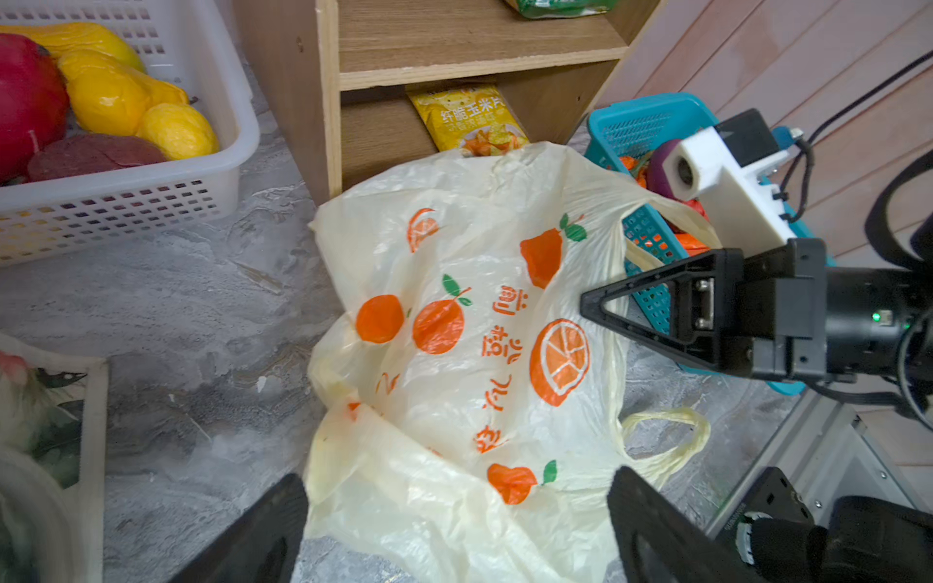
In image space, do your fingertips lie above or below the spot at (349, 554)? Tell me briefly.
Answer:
In the shot, the fingertips are above the spot at (349, 554).
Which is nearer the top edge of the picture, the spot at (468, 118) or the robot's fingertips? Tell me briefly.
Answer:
The spot at (468, 118) is nearer the top of the picture than the robot's fingertips.
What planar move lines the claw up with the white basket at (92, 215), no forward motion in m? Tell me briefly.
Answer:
Adjust 0.259 m left and 0.035 m up.
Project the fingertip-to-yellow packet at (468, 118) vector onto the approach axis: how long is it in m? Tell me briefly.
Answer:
I'd say 0.403 m.
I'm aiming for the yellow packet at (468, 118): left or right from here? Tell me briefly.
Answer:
Right.
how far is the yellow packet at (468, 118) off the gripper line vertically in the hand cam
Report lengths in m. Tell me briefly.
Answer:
Target offset 0.096 m up.
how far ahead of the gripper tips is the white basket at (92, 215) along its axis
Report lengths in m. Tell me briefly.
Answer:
0.177 m or so.
